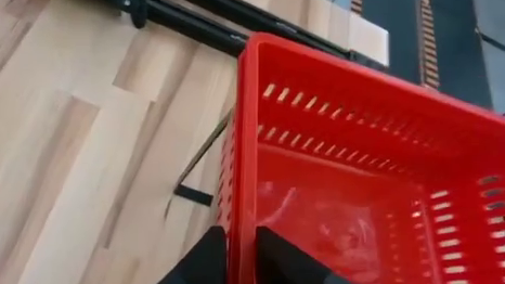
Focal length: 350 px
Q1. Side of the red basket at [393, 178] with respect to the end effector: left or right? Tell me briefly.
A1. Hmm, right.

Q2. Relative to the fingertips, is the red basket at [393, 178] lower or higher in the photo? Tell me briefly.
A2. In the photo, the red basket at [393, 178] appears higher than the fingertips.

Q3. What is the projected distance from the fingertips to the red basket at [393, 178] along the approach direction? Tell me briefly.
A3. 11.7 cm in the pointing direction.

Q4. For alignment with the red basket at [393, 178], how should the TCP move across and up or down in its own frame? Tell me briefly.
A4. Shift 10.9 cm to the right and 2.4 cm down.

